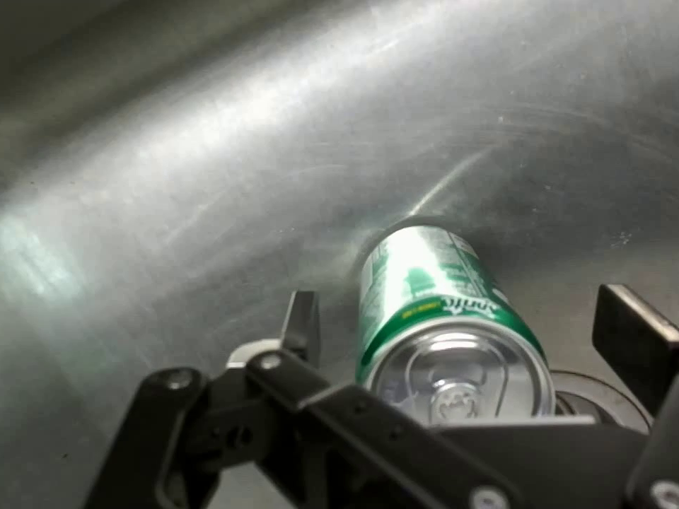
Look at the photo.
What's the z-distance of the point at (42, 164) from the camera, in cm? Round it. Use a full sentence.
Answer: From the viewpoint of this photo, the point at (42, 164) is 23 centimeters away.
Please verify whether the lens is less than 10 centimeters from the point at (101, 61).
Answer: no
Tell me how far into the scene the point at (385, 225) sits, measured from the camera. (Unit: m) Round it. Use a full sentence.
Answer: The point at (385, 225) lies at roughly 0.24 meters from the camera.
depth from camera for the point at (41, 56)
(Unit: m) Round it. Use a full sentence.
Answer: The range from the camera to the point at (41, 56) is 0.21 meters.
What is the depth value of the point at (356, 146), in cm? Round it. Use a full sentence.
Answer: Relative to the camera, the point at (356, 146) sits at a depth of 23 centimeters.
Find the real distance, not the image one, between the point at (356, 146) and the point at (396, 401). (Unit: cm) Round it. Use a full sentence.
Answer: Taking depth into account, the point at (356, 146) and the point at (396, 401) are 12 centimeters apart.
